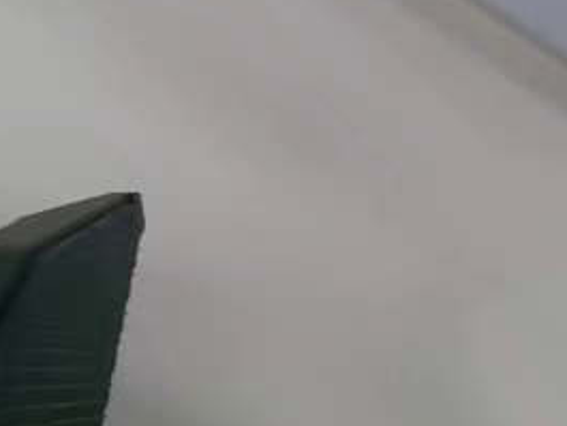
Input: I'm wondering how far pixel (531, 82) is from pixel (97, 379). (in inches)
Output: 7.1 inches
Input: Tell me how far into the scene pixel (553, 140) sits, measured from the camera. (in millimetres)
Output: 222 millimetres
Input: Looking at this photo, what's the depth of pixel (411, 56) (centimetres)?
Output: 22.9 centimetres
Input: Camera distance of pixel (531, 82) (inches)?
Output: 9.2 inches
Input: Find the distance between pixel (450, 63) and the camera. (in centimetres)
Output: 23.1 centimetres
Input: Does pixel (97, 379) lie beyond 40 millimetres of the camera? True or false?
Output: True
